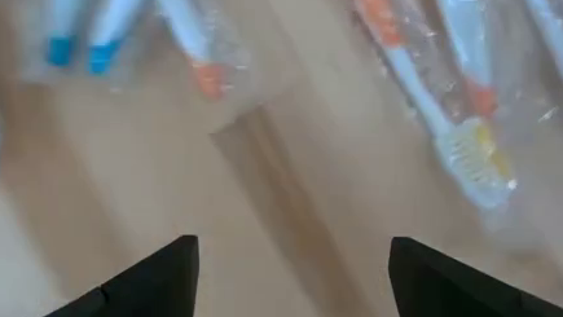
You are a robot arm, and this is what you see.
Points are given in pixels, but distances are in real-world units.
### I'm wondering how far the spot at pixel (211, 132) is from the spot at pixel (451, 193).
9.2 centimeters

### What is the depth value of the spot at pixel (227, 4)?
16.1 centimeters

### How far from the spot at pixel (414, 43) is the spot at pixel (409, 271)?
9.4 centimeters

